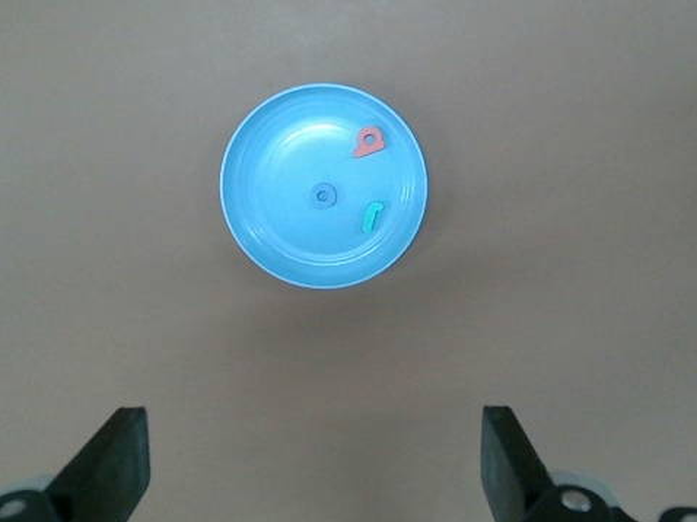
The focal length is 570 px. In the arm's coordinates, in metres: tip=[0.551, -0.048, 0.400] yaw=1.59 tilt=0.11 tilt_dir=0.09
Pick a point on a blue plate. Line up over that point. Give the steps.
Blue plate: pixel (324, 168)
Spot straight below the gripper: (339, 187)
Gap right in the image: about -0.015 m
Gap up in the image: about 0.019 m
Image right, in the arm's axes = (cos(yaw), sin(yaw)) = (cos(1.59), sin(1.59)) = (-0.019, 1.000)
Image up, in the arm's axes = (-sin(yaw), cos(yaw)) = (-1.000, -0.019)
Move = gap right * image right + gap up * image up = -0.015 * (-0.019, 1.000) + 0.019 * (-1.000, -0.019) = (-0.019, -0.015) m
New position = tip + move = (0.551, -0.048) + (-0.019, -0.015) = (0.532, -0.063) m
Distance to move = sqrt((-0.019)^2 + (-0.015)^2) = 0.024 m
Lined up before moving (within 0.02 m)? 0.024 >= 0.02, so no
